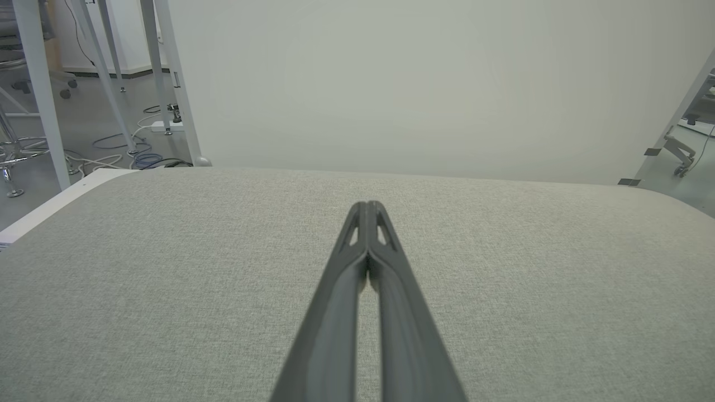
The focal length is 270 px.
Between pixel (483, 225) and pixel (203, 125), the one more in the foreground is pixel (483, 225).
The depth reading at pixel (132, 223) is 31.6 centimetres.
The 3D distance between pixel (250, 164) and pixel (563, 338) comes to 71.5 centimetres.
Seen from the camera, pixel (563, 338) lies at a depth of 22.5 centimetres.
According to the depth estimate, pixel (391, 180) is 45.1 centimetres from the camera.
